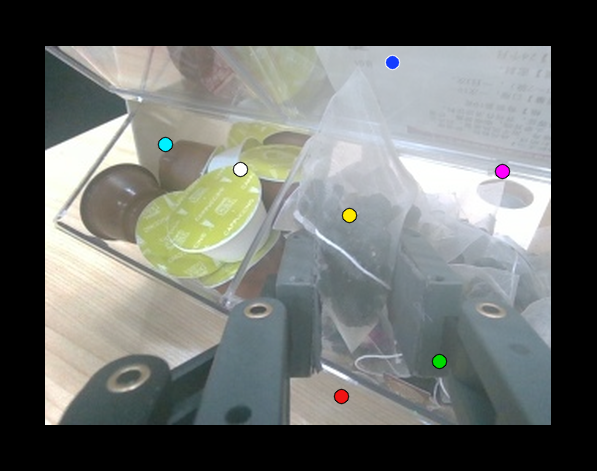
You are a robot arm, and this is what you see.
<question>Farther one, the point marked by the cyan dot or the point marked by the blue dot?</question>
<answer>point marked by the cyan dot</answer>
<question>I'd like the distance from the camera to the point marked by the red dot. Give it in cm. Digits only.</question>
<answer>18.8</answer>
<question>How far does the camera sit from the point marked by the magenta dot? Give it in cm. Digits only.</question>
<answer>11.7</answer>
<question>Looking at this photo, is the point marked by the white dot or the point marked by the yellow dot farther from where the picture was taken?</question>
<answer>point marked by the white dot</answer>
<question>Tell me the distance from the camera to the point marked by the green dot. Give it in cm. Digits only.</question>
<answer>7.7</answer>
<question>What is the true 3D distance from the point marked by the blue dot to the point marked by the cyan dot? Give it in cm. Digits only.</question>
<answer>18.5</answer>
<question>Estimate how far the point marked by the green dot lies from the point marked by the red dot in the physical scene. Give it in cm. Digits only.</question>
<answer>12.6</answer>
